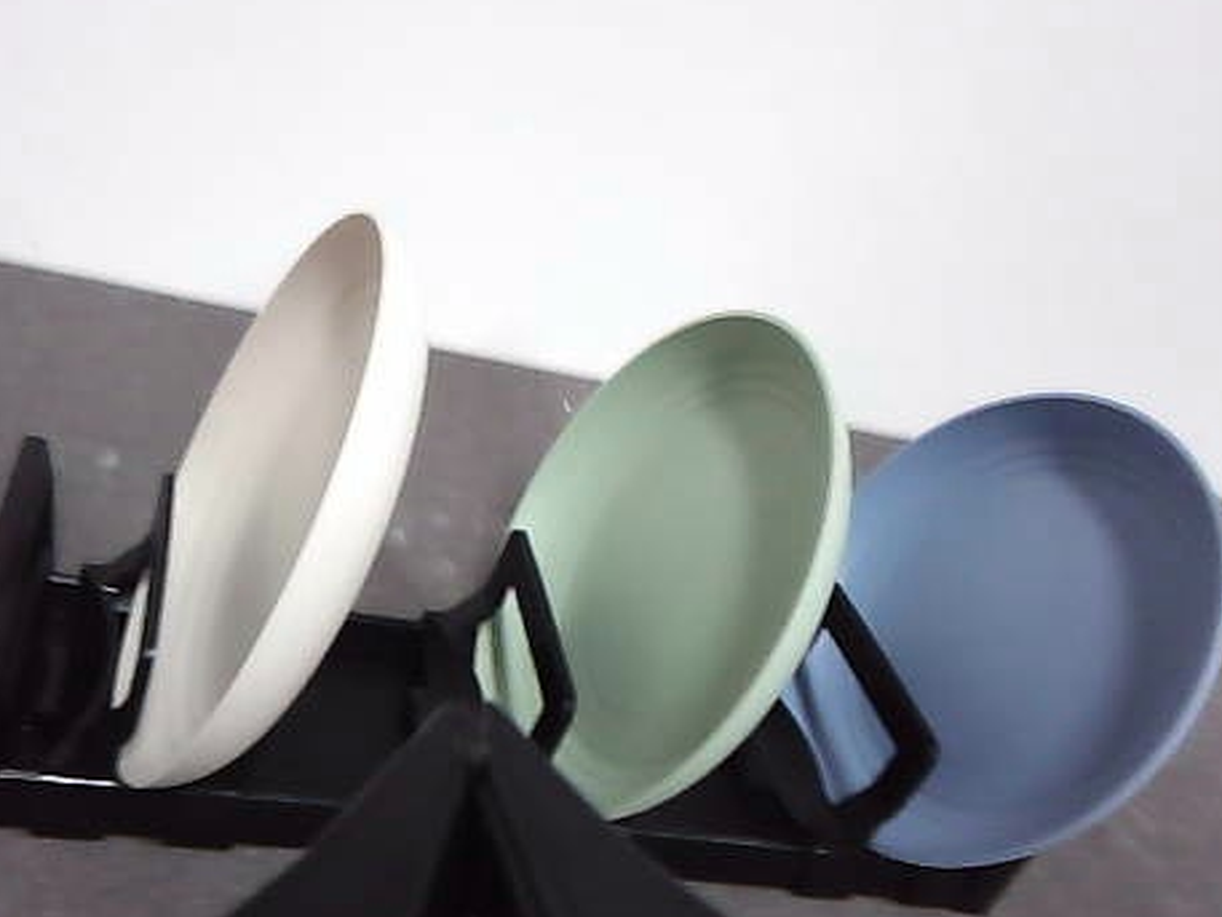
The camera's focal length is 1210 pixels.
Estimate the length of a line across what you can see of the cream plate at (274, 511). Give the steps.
True span ≈ 18.3 cm
Edge pixels: (153, 787), (400, 230)
Span in pixels = sqrt((400 - 153)^2 + (787 - 230)^2) = 609 px
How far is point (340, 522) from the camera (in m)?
0.319
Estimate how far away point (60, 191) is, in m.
0.715
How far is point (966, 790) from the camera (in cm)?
48.1
